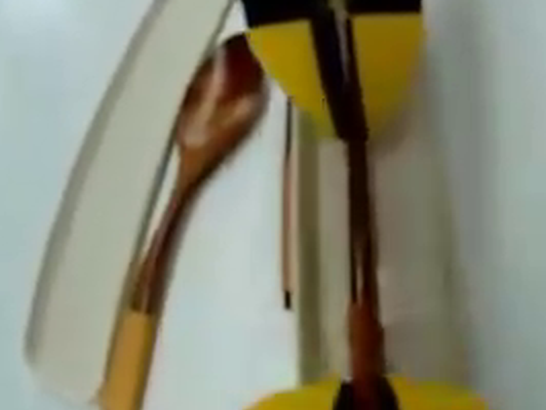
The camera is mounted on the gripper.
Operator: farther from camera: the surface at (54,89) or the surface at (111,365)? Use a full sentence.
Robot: Comparing how far the surface at (54,89) and the surface at (111,365) are from the camera, the farther is the surface at (54,89).
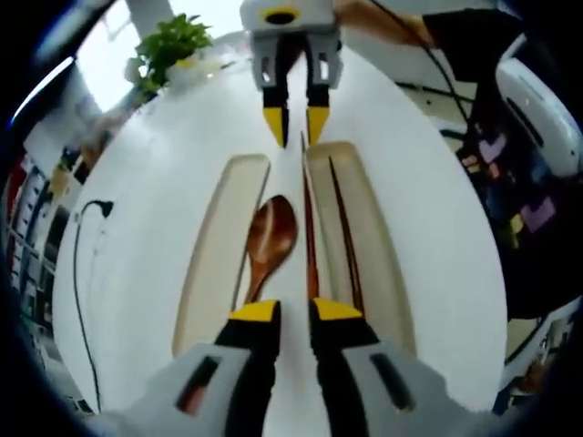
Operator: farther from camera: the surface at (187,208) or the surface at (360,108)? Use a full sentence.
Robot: Comparing how far the surface at (187,208) and the surface at (360,108) are from the camera, the farther is the surface at (360,108).
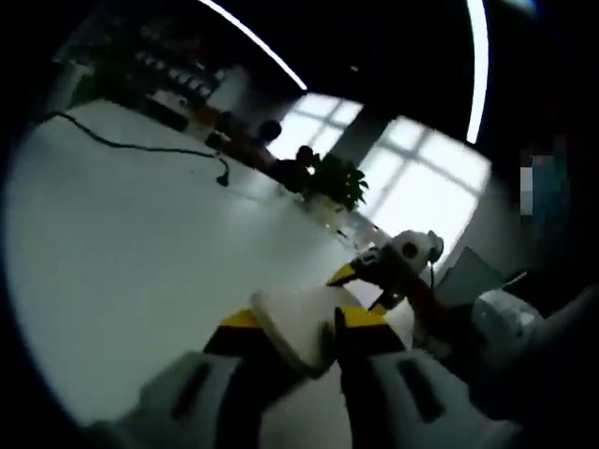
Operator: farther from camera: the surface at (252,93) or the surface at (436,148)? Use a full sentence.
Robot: Comparing how far the surface at (252,93) and the surface at (436,148) are from the camera, the farther is the surface at (252,93).
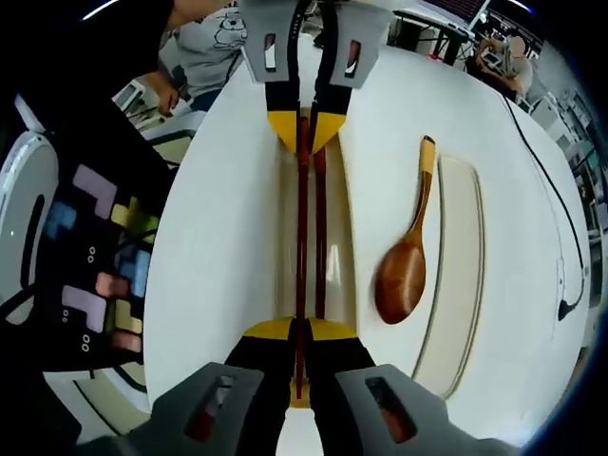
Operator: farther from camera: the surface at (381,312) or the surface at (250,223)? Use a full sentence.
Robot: Comparing how far the surface at (381,312) and the surface at (250,223) are from the camera, the farther is the surface at (250,223).
